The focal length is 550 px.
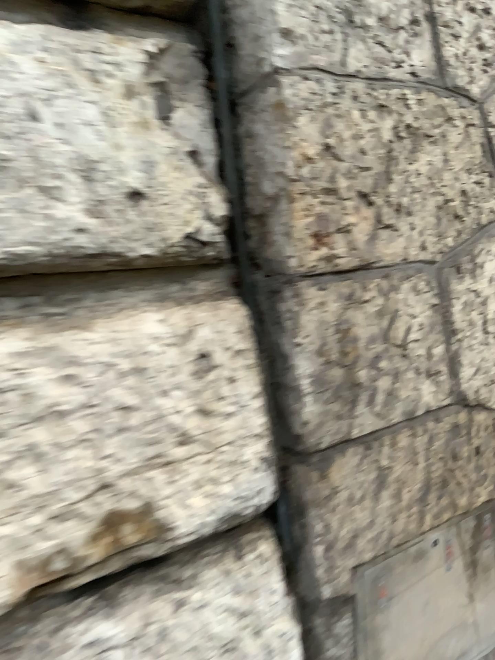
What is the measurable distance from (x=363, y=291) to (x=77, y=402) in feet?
1.70

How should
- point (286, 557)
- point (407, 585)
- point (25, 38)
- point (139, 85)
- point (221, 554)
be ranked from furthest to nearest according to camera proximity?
point (407, 585) → point (286, 557) → point (221, 554) → point (139, 85) → point (25, 38)

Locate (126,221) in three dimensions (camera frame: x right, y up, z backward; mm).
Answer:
(-178, 150, -820)

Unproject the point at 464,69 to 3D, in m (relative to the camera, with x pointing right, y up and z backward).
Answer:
(0.42, 0.49, -1.08)

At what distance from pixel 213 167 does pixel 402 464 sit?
66 cm

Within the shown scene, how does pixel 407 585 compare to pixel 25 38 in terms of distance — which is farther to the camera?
pixel 407 585

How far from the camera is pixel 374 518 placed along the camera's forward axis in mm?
1041

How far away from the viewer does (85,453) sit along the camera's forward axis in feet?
2.53

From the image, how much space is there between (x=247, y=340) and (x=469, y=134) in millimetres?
631

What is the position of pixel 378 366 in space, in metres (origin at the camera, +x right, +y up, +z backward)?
(0.24, -0.08, -1.02)

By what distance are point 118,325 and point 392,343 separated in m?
0.51

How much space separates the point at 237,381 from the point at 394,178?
0.47 meters

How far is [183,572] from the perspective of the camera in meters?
0.90

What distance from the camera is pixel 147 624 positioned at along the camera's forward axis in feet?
2.73

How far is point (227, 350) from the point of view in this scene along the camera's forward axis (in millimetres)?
895

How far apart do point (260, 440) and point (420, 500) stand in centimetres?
40

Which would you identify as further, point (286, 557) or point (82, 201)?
point (286, 557)

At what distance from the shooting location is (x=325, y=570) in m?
0.98

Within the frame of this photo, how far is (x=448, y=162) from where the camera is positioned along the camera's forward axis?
42.5 inches

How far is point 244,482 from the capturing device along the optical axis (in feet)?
3.00

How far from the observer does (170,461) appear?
84cm

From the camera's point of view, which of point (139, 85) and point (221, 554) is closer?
point (139, 85)

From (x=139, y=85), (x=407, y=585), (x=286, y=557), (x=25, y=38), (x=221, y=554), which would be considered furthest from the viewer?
(x=407, y=585)
